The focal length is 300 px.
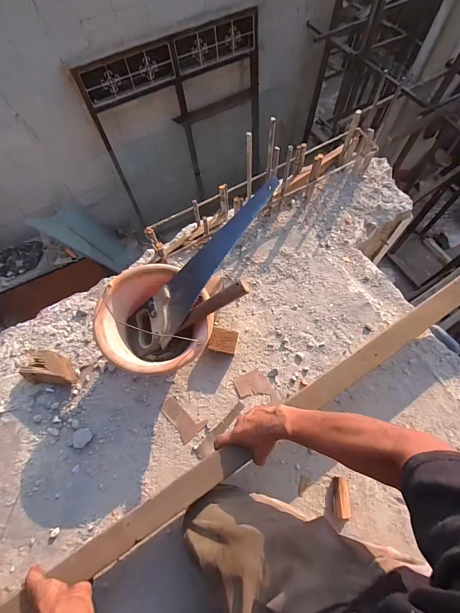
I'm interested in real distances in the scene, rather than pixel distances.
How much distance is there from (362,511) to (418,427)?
234 mm

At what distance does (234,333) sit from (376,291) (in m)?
0.448

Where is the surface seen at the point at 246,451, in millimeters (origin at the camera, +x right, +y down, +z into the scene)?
(32, 280, 576)

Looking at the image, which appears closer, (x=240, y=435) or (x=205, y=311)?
(x=240, y=435)

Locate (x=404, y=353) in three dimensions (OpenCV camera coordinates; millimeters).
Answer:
(456, 123, 783)

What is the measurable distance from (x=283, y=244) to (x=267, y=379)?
16.27 inches

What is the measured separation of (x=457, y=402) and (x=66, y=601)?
0.888 m

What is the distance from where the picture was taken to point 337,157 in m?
1.037

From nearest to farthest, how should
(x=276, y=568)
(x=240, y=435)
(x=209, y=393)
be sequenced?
1. (x=276, y=568)
2. (x=240, y=435)
3. (x=209, y=393)

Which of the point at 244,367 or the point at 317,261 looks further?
the point at 317,261

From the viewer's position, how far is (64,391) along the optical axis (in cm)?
76.3

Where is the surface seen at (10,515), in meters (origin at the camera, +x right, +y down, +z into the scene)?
(-0.491, 0.468, 0.669)

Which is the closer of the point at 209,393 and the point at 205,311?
the point at 205,311

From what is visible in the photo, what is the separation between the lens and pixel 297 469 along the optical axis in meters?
0.693

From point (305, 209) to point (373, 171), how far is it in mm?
306

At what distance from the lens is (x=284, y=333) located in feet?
2.685

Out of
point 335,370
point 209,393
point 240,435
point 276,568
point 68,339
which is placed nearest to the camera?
point 276,568

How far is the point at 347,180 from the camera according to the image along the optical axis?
1.030 metres

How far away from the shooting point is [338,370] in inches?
25.24

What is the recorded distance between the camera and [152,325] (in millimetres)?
716

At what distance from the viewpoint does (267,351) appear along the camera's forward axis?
802mm

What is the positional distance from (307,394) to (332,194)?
2.315ft

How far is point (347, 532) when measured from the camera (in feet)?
2.082
